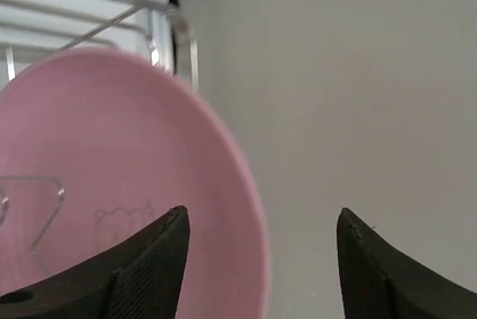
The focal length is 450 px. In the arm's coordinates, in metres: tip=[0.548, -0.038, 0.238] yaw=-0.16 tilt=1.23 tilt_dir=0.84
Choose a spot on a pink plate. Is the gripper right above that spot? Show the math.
Pink plate: at (87, 196)
Going straight down, the gripper lands at: (5, 198)
Error right in the image ≈ 0.021 m
Error up in the image ≈ 0.002 m
Image right, in the arm's axes = (cos(yaw), sin(yaw)) = (cos(-0.16), sin(-0.16)) = (0.987, -0.159)
Image up, in the arm's axes = (-sin(yaw), cos(yaw)) = (0.159, 0.987)
Move = error right * image right + error up * image up = 0.021 * (0.987, -0.159) + 0.002 * (0.159, 0.987) = (0.021, -0.001) m
New position = tip + move = (0.548, -0.038) + (0.021, -0.001) = (0.569, -0.039) m
Distance to move = sqrt(0.021^2 + (-0.001)^2) = 0.021 m
Lined up (within 0.02 m)? 0.021 >= 0.02, so no
